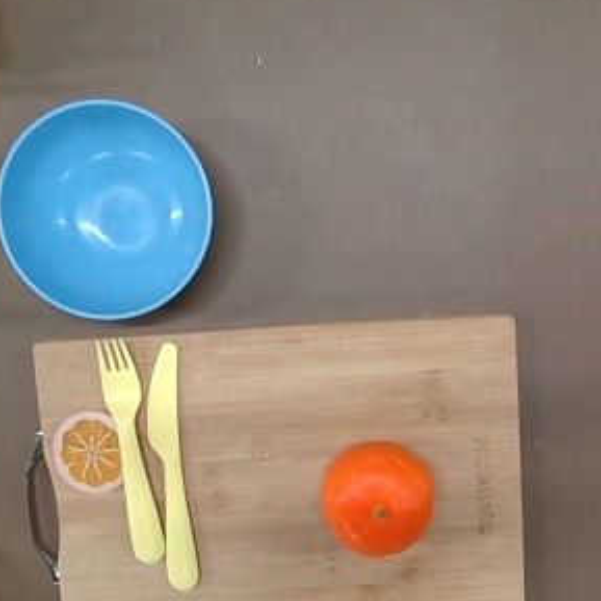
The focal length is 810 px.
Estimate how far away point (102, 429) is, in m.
0.551
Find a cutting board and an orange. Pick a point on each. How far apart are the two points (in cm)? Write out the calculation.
Cutting board: pixel (277, 398), depth ≈ 55.3 cm
Orange: pixel (379, 485), depth ≈ 50.4 cm
Difference in the image plane ≈ 8.7 cm
Depth difference = 55.3 − 50.4 = 4.9 cm
Distance = √(difference in the image plane² + depth difference²) = √(8.7² + 4.9²) = 10.0 cm
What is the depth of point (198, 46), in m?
0.535
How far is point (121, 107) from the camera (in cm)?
49.1
